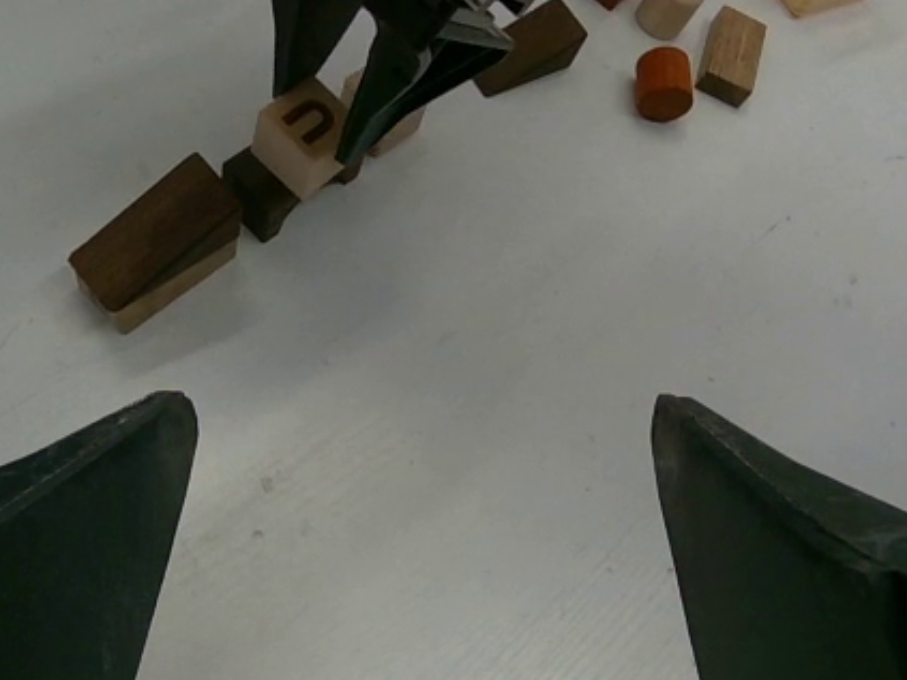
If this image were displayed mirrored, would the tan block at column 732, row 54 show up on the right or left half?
left
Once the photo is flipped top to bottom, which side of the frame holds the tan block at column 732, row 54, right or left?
right
